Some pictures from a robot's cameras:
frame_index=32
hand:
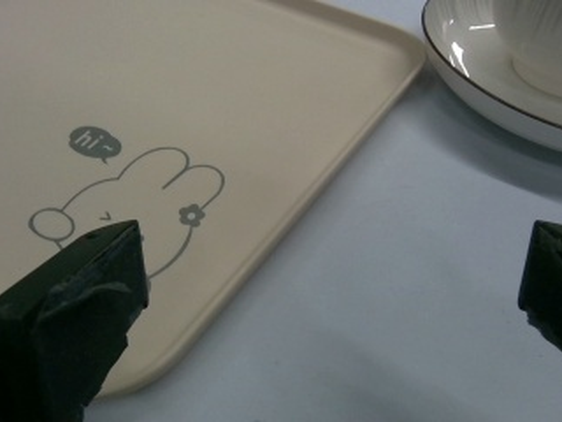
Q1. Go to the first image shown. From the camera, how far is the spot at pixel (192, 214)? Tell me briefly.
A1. Maybe 17.2 centimeters.

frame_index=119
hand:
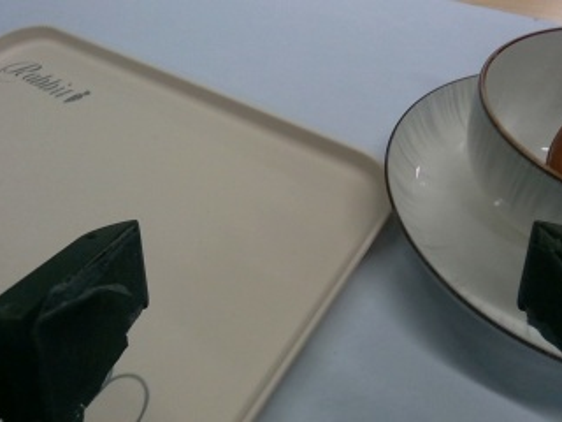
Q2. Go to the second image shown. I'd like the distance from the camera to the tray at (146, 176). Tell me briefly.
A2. Roughly 24.1 centimeters.

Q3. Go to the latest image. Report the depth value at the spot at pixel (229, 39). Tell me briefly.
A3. Roughly 33.9 centimeters.

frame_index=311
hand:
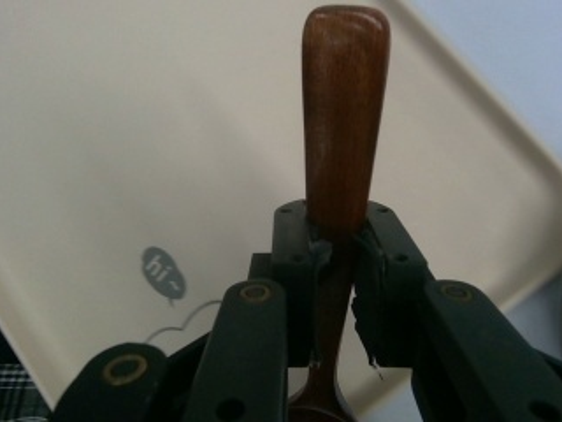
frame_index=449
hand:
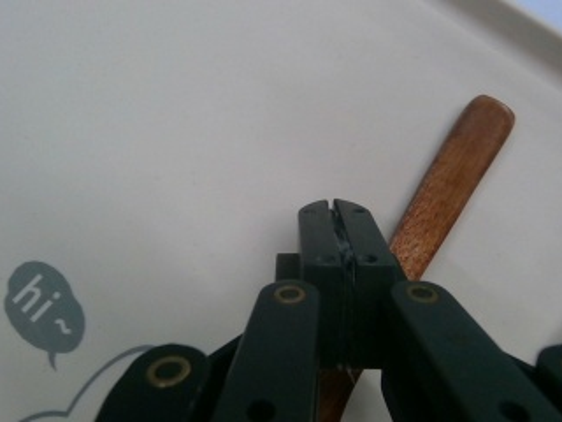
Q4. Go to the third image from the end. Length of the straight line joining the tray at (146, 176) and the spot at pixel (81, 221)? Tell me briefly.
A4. 4.4 centimeters

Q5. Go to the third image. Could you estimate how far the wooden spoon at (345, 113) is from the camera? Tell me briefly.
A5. 7.7 centimeters or so.

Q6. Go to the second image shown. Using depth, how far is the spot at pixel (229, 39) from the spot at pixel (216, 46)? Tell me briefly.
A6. Best guess: 1.5 centimeters.

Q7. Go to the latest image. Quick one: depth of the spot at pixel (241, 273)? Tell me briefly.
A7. Approximately 11.7 centimeters.

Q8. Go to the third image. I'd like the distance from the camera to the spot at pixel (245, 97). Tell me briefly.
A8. About 20.5 centimeters.

